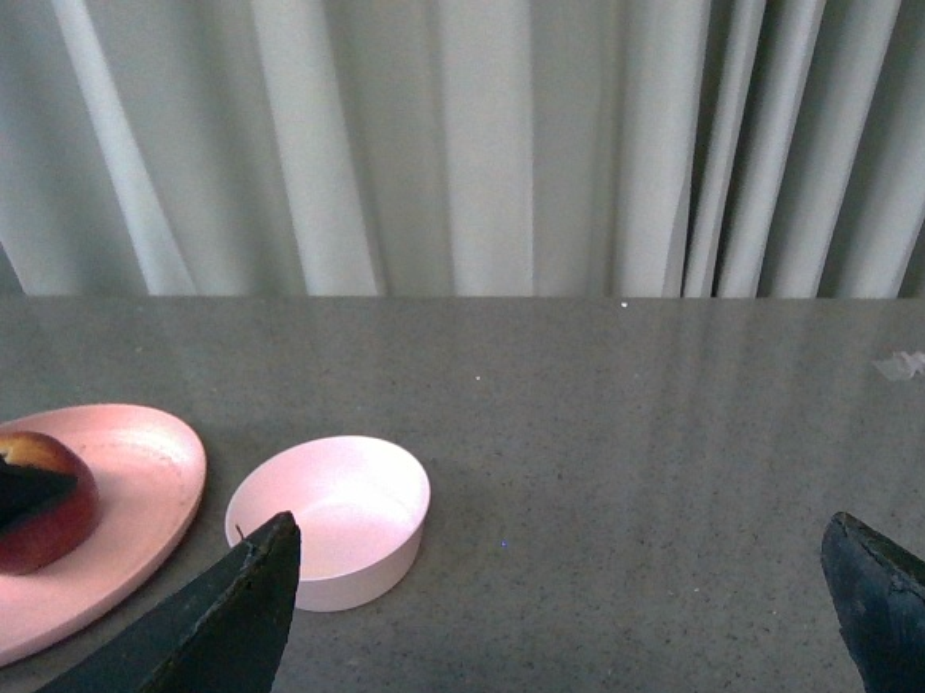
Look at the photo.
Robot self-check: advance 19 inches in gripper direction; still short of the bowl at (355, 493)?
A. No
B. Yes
A
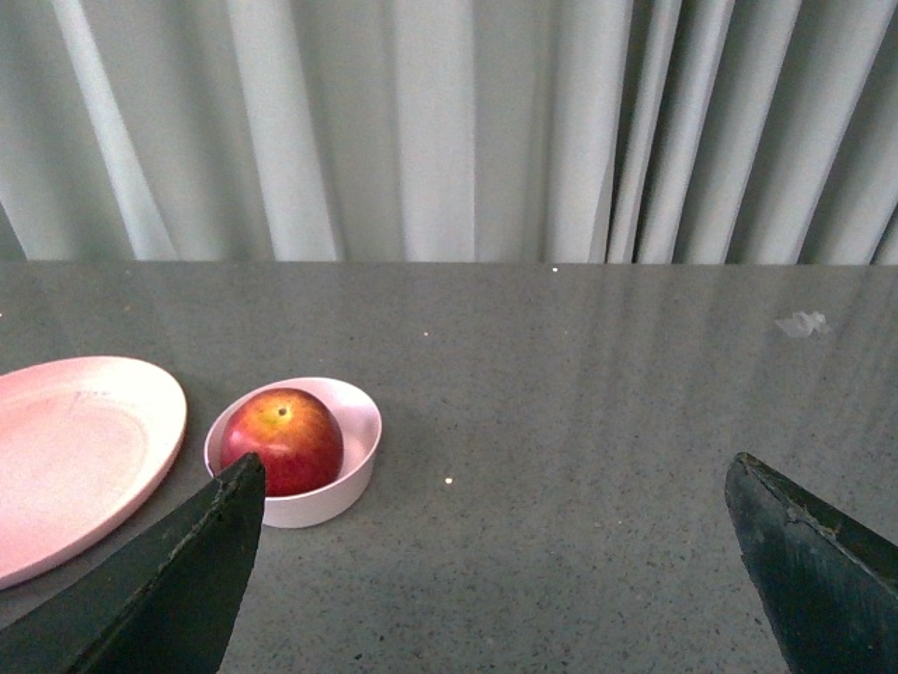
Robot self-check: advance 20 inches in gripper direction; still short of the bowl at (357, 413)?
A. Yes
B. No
B
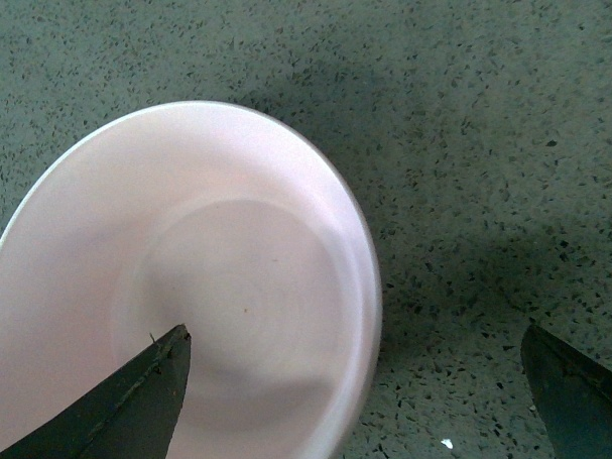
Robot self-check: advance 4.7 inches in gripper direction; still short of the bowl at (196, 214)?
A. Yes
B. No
B
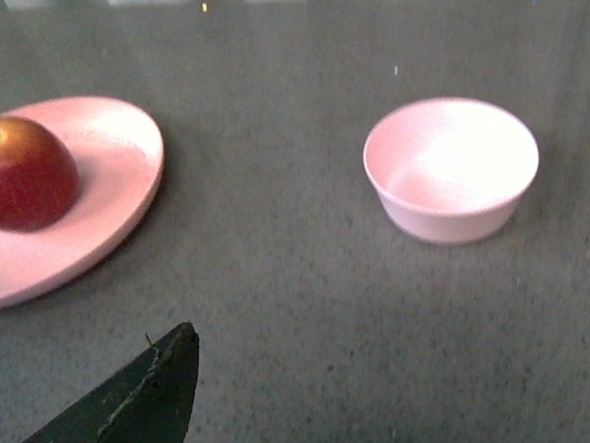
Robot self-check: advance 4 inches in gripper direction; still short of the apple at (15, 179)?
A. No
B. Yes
B
